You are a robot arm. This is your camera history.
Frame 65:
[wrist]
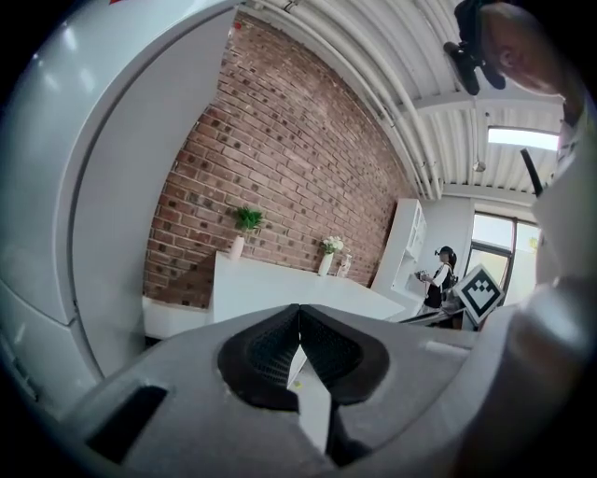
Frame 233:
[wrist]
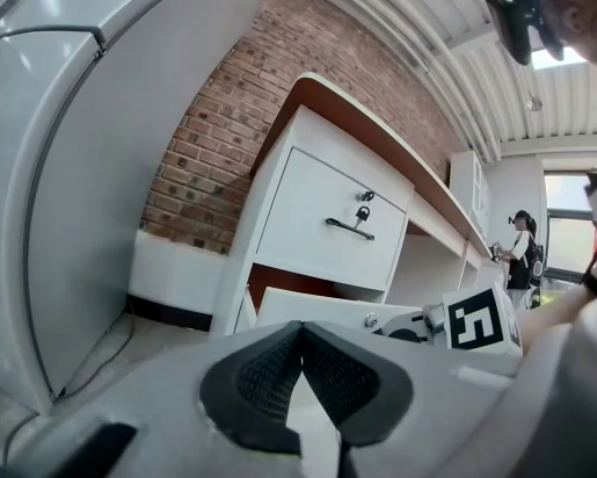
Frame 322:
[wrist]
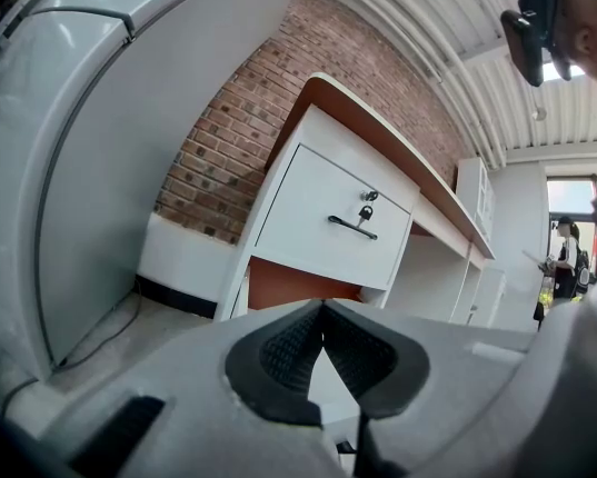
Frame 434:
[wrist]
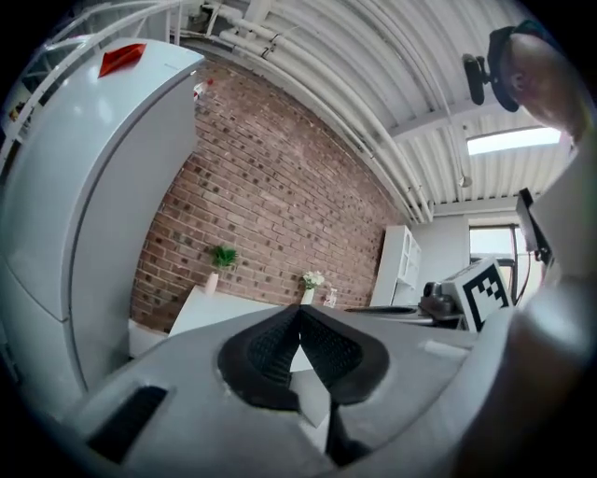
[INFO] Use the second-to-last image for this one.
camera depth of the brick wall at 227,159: 67.5 centimetres
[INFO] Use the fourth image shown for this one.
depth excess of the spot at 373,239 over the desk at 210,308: 115.8 centimetres
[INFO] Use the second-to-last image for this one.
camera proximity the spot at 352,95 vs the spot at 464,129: the spot at 352,95
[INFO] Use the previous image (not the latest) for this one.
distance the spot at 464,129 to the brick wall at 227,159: 291.1 centimetres
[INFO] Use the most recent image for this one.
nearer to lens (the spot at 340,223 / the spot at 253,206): the spot at 253,206
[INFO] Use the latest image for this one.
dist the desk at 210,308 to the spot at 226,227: 47.9 centimetres
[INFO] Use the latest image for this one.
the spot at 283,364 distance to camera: 7.8 centimetres
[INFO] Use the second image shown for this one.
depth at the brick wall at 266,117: 73.4 centimetres
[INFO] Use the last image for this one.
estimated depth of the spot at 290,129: 107.5 centimetres
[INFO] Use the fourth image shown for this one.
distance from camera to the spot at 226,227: 81.6 centimetres
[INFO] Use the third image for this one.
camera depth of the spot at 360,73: 78.9 centimetres
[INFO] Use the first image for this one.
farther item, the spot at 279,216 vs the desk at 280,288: the spot at 279,216
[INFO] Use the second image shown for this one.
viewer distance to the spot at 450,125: 158.7 centimetres
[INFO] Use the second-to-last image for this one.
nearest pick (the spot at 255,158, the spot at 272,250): the spot at 272,250
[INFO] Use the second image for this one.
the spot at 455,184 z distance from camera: 141.3 centimetres
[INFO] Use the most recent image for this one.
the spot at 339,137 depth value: 142.6 centimetres
